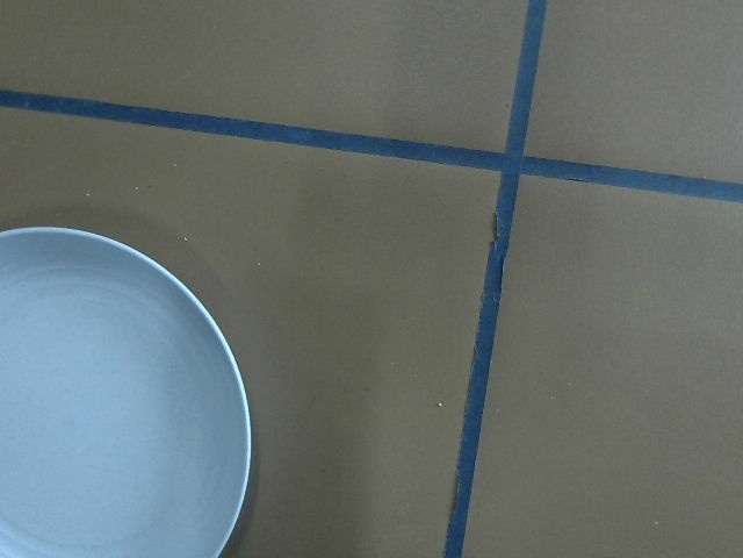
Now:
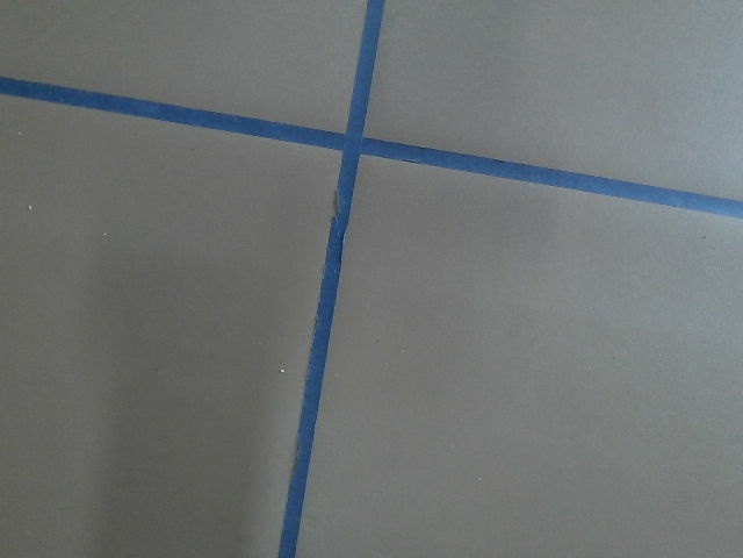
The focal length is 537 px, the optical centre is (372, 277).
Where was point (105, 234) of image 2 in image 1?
[259, 264]
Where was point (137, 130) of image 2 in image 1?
[289, 158]
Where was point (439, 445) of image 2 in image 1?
[610, 486]
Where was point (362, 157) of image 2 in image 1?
[523, 177]
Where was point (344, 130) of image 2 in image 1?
[503, 150]
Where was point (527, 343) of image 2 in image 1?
[708, 376]
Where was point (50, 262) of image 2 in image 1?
[206, 293]
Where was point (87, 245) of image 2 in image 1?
[242, 276]
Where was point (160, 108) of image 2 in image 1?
[312, 134]
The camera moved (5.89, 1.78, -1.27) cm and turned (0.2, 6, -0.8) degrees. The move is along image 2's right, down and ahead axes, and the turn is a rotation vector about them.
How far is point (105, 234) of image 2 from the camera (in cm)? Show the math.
Match in image 1: (259, 264)
Lens distortion: small
Without the rotation = (259, 264) rotated by (-0.2, -6, 0.8) degrees = (199, 264)
Disparity in x = 199 - 105 = 94 px
Pixels from centre = 199 - 372 = -173 px
Depth = (focal length × move right - pixels from centre × move ahead) / disparity = (537 × 5.89 - (-173) × (-1.27)) / 94 = (3162.93 - 219.71) / 94 = 2943.22 / 94 = 31.3 cm
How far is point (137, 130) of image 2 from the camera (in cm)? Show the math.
Match in image 1: (289, 158)
Lens distortion: small
Without the rotation = (289, 158) rotated by (-0.2, -6, 0.8) degrees = (232, 156)
Disparity in x = 232 - 137 = 95 px
Pixels from centre = 232 - 372 = -140 px
Depth = (focal length × move right - pixels from centre × move ahead) / disparity = (537 × 5.89 - (-140) × (-1.27)) / 95 = (3162.93 - 177.8) / 95 = 2985.13 / 95 = 31.4 cm
